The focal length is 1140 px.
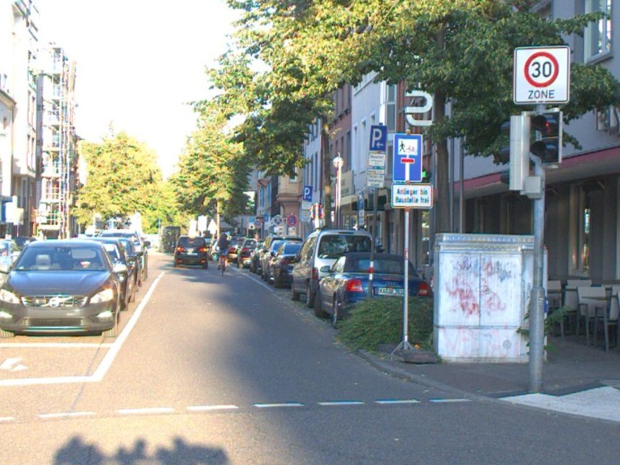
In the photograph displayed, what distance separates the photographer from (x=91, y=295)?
16.9 meters

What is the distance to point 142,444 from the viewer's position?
27.4 feet

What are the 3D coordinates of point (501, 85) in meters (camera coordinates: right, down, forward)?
(2.73, -2.01, 16.43)

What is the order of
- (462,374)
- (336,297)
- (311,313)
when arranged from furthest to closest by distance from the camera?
(311,313) → (336,297) → (462,374)

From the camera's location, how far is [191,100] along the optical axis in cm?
3259

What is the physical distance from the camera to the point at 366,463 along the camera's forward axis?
7846 mm

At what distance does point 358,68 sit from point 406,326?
12.8 ft

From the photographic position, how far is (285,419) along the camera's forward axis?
32.0 ft

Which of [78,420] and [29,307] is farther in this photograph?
[29,307]

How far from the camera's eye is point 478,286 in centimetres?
1541

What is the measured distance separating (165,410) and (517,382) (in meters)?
4.64

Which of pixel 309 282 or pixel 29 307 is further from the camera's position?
pixel 309 282

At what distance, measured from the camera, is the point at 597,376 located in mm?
13166

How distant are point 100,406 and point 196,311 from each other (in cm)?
1323

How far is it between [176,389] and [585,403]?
4.08 metres

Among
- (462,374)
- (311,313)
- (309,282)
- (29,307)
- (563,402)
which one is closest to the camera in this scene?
(563,402)

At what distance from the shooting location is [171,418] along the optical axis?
9623 millimetres

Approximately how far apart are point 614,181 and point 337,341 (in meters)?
6.15

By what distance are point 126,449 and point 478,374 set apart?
6289 mm

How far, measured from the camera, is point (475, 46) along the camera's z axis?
49.0 feet

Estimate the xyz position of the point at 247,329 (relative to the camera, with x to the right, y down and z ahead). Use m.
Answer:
(-1.05, 1.56, 19.17)

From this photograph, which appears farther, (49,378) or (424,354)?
(424,354)

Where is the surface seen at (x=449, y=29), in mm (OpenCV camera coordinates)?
(2207, -3063, 18131)
